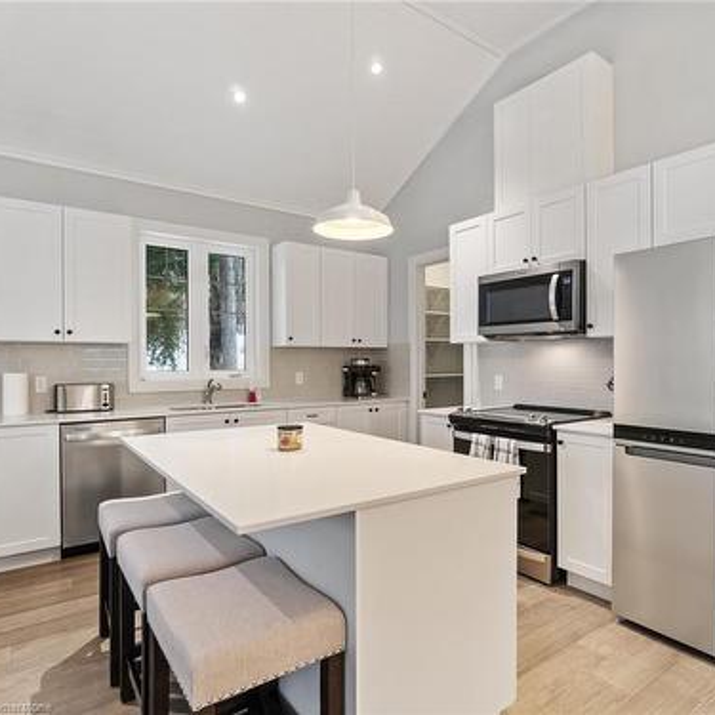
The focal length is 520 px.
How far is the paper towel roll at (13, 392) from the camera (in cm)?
343.9
